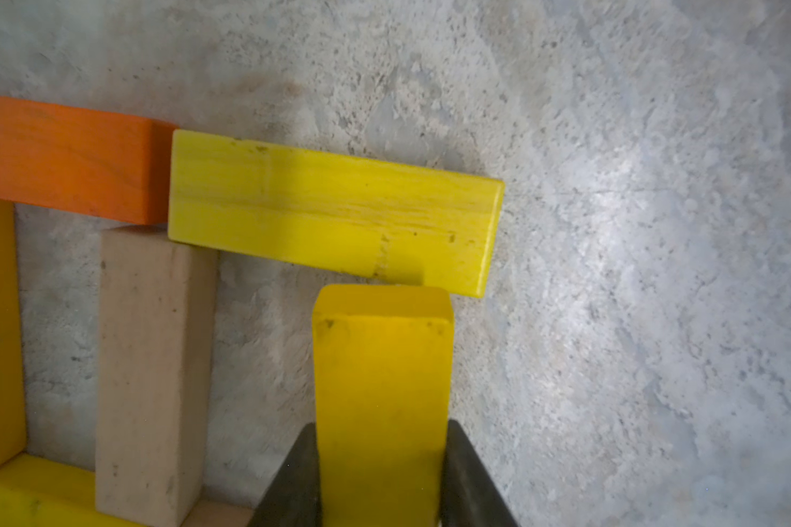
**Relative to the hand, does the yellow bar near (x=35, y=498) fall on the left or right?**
left

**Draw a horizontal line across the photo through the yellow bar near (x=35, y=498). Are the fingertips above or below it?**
above

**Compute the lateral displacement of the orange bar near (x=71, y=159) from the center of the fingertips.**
left 9 cm

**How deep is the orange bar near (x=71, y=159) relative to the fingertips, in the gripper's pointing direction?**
approximately 3 cm

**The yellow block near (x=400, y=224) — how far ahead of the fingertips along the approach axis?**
approximately 2 cm

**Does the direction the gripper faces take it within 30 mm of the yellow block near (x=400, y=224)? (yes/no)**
no

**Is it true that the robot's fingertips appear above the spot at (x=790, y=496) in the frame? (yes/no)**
yes

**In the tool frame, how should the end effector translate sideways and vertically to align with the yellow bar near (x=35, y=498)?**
left 12 cm and down 4 cm

